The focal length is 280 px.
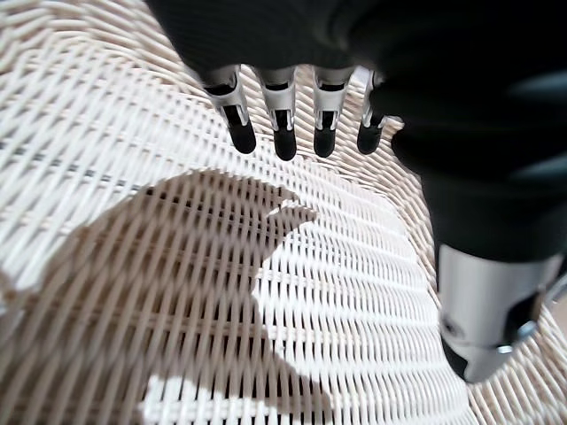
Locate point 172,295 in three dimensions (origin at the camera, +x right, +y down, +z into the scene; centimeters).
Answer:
(-5.4, 3.1, 12.9)

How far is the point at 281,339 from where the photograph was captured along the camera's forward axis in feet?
0.50

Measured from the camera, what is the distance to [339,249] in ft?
0.71

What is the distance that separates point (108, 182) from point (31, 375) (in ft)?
0.28

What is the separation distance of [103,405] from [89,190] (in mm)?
91

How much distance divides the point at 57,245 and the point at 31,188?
2.9 cm

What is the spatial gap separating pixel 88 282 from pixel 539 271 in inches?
5.63

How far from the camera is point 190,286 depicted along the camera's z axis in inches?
5.39

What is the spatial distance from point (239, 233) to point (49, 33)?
0.502 feet

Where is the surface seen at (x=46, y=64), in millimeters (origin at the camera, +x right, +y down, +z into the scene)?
(-131, -88, 148)

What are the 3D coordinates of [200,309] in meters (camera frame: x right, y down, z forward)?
(-0.043, 0.039, 0.133)

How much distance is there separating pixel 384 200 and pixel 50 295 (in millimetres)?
271

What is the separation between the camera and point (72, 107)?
0.480 feet

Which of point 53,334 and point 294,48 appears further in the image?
point 53,334

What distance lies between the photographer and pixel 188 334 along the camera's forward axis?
123mm

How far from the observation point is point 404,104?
2.07 inches

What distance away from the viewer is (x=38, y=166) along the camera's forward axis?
0.403ft

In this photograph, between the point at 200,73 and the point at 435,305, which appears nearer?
the point at 200,73

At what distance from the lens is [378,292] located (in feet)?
0.71

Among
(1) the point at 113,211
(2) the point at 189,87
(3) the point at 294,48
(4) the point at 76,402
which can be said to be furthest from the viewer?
(2) the point at 189,87

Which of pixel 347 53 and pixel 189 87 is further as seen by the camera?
pixel 189 87

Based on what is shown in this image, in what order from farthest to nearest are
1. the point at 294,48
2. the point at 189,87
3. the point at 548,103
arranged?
the point at 189,87 → the point at 294,48 → the point at 548,103

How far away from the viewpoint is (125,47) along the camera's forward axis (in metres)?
0.18
